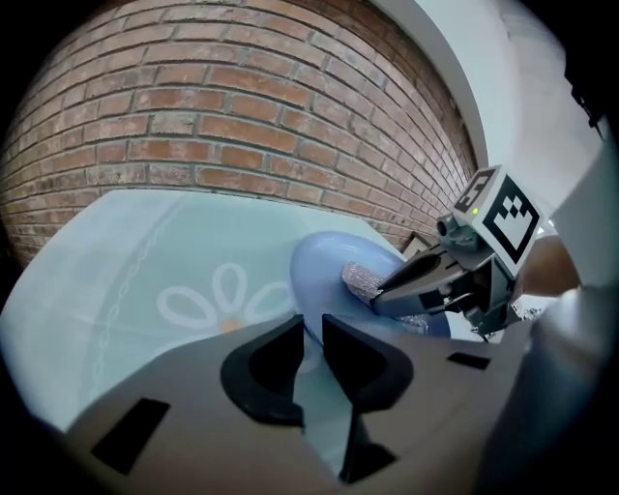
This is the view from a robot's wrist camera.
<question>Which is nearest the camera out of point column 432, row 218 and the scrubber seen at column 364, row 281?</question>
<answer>The scrubber seen at column 364, row 281, by the look of it.</answer>
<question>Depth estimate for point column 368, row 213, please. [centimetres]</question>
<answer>Roughly 54.8 centimetres.</answer>
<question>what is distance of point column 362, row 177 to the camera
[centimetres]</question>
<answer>It's roughly 44.0 centimetres from the lens.</answer>
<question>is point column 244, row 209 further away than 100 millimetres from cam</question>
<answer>Yes.</answer>
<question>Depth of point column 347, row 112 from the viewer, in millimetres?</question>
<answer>I'd estimate 298 millimetres.</answer>
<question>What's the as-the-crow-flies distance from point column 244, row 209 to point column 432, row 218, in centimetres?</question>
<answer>~108.6 centimetres</answer>
